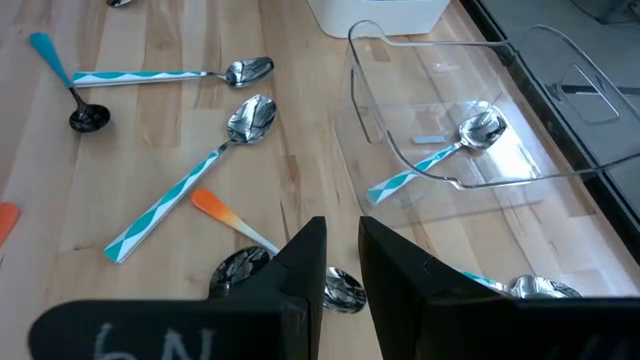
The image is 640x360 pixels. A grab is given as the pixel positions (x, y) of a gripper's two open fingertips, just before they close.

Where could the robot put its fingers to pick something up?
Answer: [[227, 57], [272, 91]]

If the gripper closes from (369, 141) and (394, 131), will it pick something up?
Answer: Yes

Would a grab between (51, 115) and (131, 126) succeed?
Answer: Yes

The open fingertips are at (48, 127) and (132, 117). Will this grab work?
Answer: Yes

